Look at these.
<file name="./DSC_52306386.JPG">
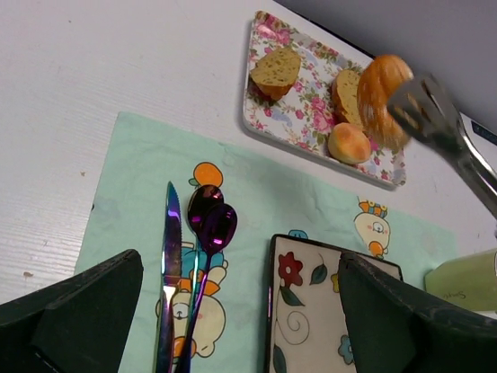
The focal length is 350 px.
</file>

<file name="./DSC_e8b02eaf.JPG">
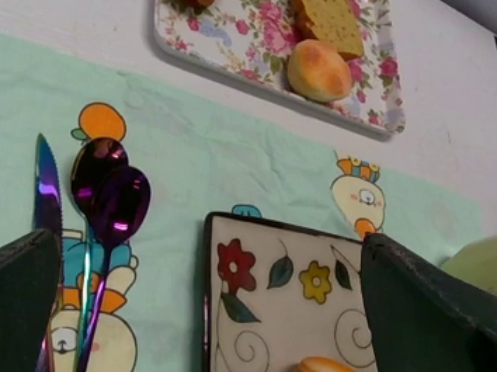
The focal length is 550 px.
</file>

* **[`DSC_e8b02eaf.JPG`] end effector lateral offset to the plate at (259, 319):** 2.9 cm right
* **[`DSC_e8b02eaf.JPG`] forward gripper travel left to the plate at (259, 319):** 9.9 cm
